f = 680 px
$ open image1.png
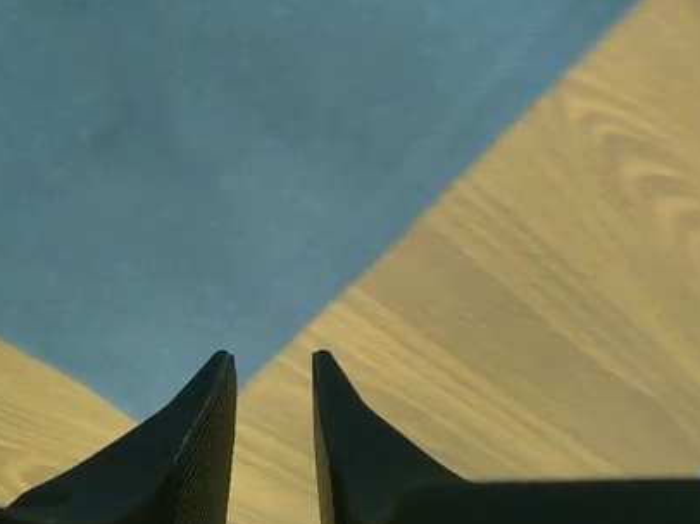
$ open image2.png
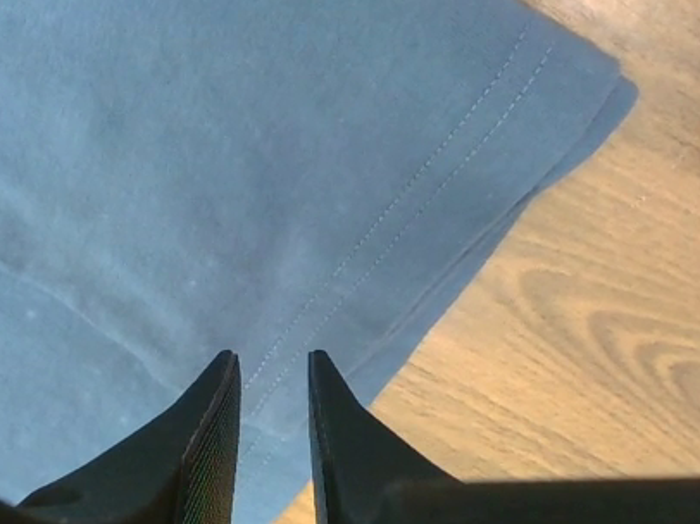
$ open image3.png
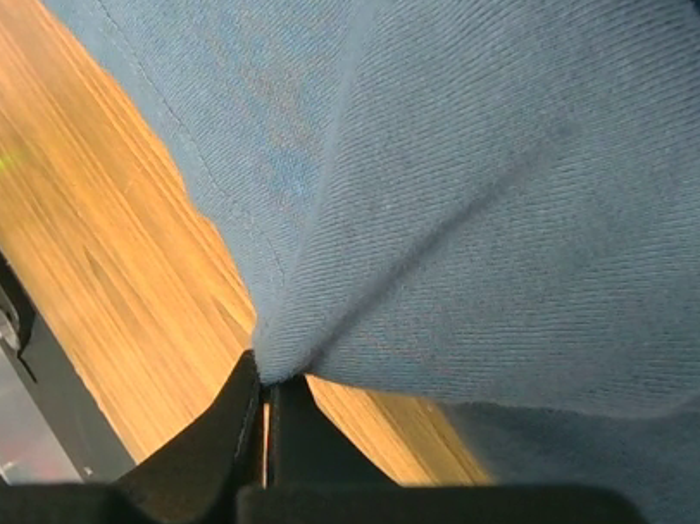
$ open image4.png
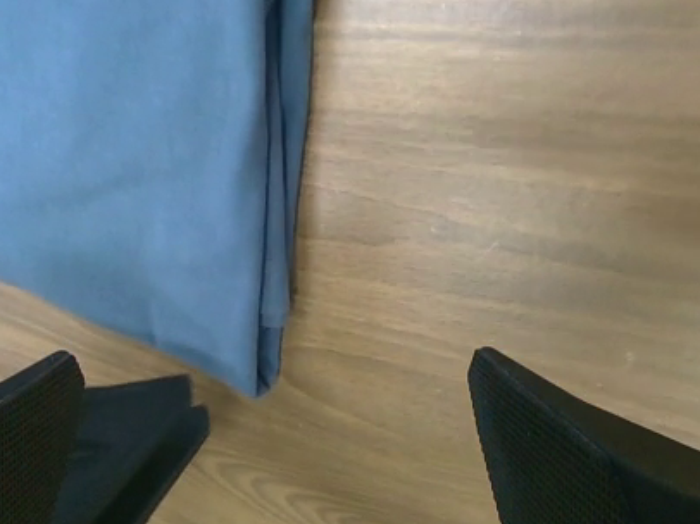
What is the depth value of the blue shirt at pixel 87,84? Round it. I'd estimate 9 inches.
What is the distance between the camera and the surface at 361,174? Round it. The camera is 9 inches from the surface at 361,174.
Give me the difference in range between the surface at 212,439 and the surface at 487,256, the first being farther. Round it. It's 4 inches farther away.
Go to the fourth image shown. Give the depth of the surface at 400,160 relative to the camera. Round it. Depth: 8 inches.
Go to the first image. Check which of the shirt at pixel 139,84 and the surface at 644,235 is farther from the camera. The surface at 644,235 is deeper.
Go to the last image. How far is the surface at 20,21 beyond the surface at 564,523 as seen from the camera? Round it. Close to 6 inches.
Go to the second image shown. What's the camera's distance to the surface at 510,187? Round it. 7 inches, roughly.
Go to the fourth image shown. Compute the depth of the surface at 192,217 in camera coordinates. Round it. It's about 10 inches away.
